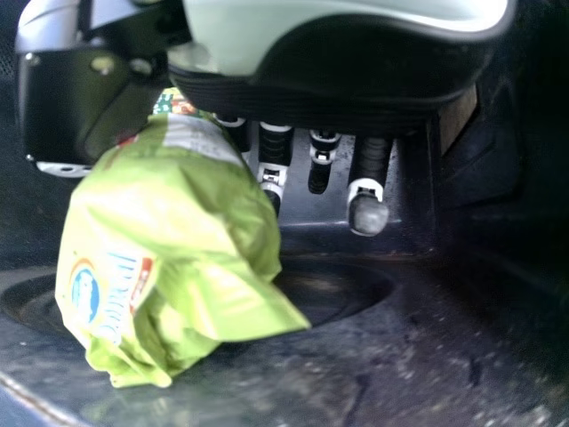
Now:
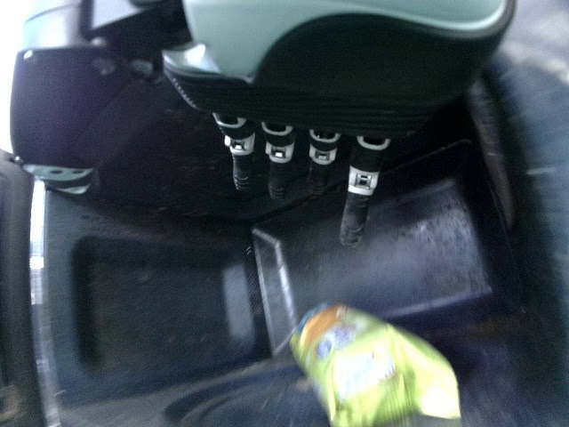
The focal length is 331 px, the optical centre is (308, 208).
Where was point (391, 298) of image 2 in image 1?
[315, 208]
